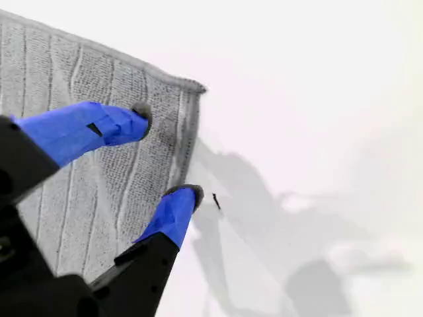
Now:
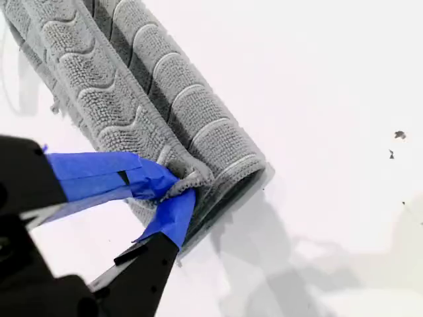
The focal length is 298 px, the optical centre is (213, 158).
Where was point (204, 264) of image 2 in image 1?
out of view
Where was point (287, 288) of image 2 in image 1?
out of view
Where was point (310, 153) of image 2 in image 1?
out of view
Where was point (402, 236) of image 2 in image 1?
out of view
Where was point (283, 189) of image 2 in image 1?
out of view
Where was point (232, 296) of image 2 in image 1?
out of view
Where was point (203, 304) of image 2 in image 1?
out of view
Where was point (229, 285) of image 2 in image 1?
out of view
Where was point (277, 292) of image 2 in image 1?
out of view
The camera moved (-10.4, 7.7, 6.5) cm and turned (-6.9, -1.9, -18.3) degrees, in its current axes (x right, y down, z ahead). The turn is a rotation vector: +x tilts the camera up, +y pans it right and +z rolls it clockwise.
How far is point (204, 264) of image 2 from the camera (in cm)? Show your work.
In image 1: out of view, so can't triangulate
Estimated depth ≈ 19.4 cm
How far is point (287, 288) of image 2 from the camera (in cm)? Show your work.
In image 1: out of view, so can't triangulate
Estimated depth ≈ 17.0 cm
